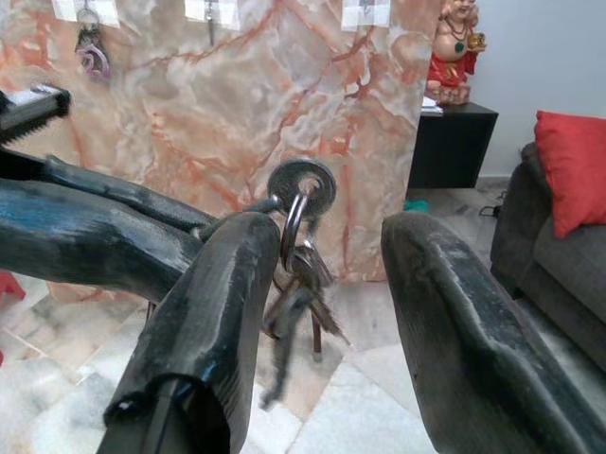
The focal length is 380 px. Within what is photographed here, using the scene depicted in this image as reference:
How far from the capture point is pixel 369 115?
0.891m

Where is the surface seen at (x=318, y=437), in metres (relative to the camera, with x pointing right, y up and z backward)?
(0.034, -0.543, -0.917)

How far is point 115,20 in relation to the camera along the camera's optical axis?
72.7 centimetres

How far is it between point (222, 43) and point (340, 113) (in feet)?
0.961

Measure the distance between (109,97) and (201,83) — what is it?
18.7cm

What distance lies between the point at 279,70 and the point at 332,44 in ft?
0.409

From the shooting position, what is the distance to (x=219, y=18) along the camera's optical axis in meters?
0.755

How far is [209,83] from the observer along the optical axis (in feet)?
2.626

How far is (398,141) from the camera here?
930 millimetres

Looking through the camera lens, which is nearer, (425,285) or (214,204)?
(425,285)

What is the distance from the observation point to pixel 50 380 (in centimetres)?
100.4

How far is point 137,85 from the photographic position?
0.778 m

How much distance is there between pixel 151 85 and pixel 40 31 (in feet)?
0.680

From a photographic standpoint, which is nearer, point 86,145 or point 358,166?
point 86,145

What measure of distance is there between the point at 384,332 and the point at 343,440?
1.290ft

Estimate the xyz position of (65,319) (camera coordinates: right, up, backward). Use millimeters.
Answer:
(-750, -330, -1186)

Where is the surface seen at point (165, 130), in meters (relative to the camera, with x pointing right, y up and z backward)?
(-0.301, 0.181, -0.823)

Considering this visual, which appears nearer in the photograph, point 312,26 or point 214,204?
point 312,26

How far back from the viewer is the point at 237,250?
74mm

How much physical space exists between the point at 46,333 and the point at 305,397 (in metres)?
0.799

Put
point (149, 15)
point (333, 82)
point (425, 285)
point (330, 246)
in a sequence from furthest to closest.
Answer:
point (330, 246) > point (333, 82) > point (149, 15) > point (425, 285)

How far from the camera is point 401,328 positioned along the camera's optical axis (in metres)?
0.087

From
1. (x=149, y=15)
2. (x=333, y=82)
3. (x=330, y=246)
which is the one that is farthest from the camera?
(x=330, y=246)
